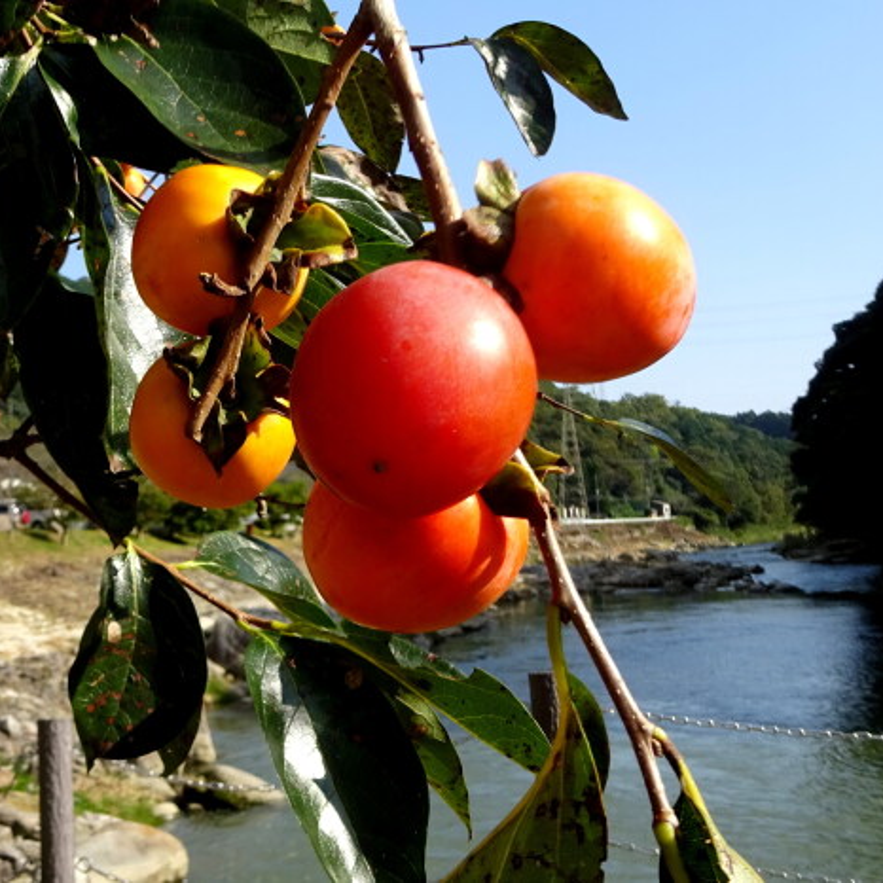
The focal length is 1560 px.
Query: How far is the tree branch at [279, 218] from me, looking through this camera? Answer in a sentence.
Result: The depth of the tree branch at [279, 218] is 0.445 meters.
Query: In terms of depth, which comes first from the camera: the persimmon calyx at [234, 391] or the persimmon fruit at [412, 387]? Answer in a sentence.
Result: Of the persimmon calyx at [234, 391] and the persimmon fruit at [412, 387], the camera is closer to the persimmon fruit.
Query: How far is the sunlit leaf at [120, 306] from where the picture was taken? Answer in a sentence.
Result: From where the picture was taken, the sunlit leaf at [120, 306] is about 0.581 meters away.
